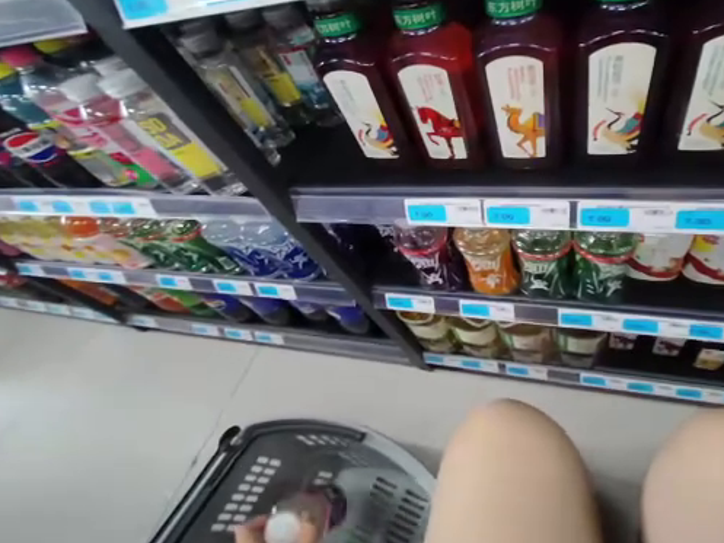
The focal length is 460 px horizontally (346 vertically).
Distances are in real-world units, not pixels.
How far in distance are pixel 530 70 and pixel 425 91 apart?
0.092m

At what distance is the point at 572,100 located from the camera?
34.6 cm

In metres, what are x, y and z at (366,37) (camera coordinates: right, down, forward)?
(0.003, -0.260, 0.351)

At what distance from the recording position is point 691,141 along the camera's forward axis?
0.351 m

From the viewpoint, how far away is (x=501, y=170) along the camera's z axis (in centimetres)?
46.9

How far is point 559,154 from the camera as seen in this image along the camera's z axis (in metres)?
0.415

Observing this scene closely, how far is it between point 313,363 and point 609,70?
1147mm

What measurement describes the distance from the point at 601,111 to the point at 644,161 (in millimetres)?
102

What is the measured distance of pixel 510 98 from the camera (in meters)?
0.351

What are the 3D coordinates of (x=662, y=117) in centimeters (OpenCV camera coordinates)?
(25.4, -17.0, 34.6)

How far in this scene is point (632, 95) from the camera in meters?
0.321

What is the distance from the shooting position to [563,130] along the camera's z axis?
1.255ft

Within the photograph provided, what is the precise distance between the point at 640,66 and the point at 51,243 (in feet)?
3.468

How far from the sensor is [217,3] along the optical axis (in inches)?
10.88

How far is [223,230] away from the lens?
0.706 metres

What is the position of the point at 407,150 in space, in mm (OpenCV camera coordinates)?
(48, -169, 464)
